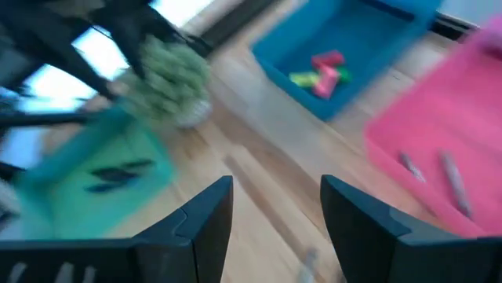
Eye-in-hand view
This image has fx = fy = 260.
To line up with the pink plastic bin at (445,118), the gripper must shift right.
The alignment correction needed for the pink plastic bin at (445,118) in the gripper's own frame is 257mm to the right and 39mm down.
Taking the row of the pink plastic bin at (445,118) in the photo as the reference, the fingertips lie below it.
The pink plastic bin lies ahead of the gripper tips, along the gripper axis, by 252mm.
